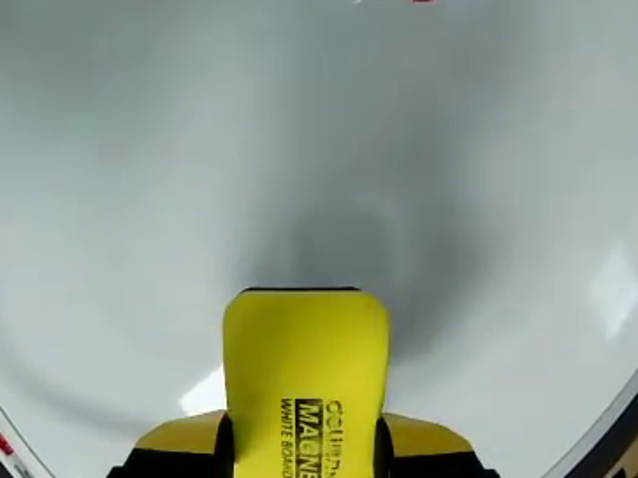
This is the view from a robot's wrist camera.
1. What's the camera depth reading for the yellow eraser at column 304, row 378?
The photo places the yellow eraser at column 304, row 378 at a depth of 10.2 cm.
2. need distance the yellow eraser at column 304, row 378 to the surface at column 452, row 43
The real-world distance between the yellow eraser at column 304, row 378 and the surface at column 452, row 43 is approximately 16.6 cm.
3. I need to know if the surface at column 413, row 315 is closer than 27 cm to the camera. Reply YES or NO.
YES
